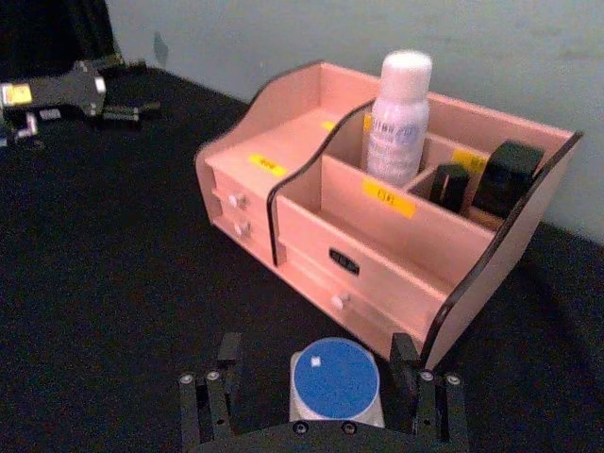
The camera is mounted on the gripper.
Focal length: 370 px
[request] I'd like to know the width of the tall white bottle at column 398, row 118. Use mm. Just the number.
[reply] 43
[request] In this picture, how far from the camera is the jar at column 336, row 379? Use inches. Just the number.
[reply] 8.9
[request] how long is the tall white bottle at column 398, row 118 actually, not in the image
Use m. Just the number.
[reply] 0.100
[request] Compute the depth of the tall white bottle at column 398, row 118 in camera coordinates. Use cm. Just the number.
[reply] 27.5
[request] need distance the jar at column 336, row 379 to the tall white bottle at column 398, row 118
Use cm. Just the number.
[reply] 18.8
